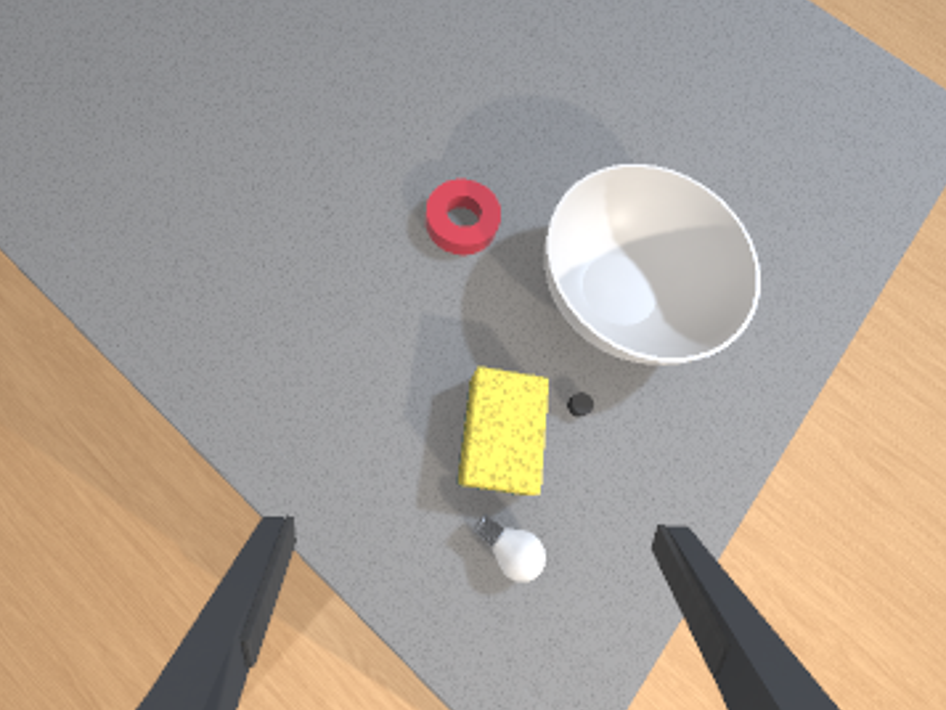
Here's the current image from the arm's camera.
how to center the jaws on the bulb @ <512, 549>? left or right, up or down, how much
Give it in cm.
Right by 4.3 centimeters; down by 20.0 centimeters
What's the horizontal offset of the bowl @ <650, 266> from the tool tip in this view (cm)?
Right by 18.6 centimeters
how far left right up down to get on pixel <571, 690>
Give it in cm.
Right by 8.4 centimeters; down by 29.2 centimeters
